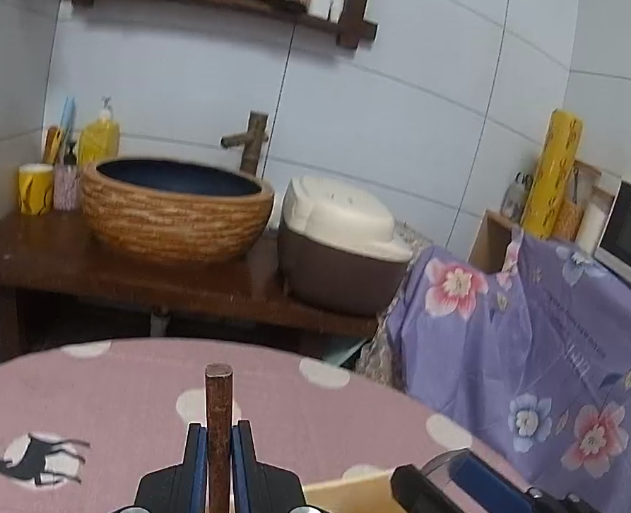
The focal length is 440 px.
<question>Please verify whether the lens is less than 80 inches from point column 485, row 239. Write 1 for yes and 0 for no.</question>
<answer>1</answer>
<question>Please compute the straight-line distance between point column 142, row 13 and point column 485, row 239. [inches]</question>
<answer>44.7 inches</answer>
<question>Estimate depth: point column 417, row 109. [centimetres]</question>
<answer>That's 113.4 centimetres.</answer>
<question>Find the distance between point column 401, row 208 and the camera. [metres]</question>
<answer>About 1.231 metres from the camera.</answer>
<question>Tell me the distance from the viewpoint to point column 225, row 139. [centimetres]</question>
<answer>It's about 91.9 centimetres away.</answer>
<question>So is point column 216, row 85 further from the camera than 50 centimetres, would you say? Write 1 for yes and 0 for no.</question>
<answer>1</answer>
